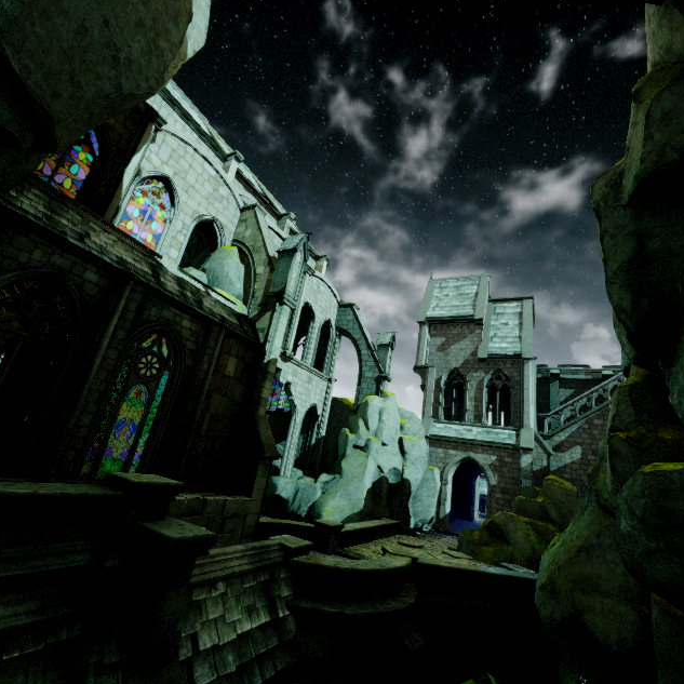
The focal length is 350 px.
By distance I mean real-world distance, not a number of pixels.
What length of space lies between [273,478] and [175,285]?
580 inches

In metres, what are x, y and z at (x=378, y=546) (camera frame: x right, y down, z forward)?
(1.68, 9.36, 15.90)

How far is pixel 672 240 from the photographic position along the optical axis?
7.03 m

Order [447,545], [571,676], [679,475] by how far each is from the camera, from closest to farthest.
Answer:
[679,475] → [571,676] → [447,545]

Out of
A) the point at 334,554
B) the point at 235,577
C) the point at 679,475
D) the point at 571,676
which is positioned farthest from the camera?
the point at 334,554

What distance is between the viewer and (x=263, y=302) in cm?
1560

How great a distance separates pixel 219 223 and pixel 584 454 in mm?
26275

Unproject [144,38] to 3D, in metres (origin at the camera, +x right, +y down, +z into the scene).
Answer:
(-4.47, -6.87, 7.80)

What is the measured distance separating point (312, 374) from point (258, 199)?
1348 cm

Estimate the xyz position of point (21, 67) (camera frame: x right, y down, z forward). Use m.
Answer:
(-5.42, -4.64, 5.83)

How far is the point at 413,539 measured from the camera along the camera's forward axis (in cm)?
1909

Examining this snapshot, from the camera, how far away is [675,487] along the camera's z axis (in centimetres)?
441

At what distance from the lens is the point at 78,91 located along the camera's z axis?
7048 millimetres

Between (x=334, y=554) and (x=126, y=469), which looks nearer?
(x=126, y=469)

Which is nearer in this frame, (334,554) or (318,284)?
(334,554)

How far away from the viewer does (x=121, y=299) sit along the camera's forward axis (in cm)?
964

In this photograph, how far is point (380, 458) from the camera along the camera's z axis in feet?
70.8

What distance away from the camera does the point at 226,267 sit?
54.6ft

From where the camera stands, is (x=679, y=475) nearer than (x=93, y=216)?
Yes

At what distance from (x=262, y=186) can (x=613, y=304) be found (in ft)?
97.1

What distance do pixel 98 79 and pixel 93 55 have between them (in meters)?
0.40

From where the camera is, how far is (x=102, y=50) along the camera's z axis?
23.3ft

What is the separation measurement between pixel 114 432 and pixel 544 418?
25269 mm
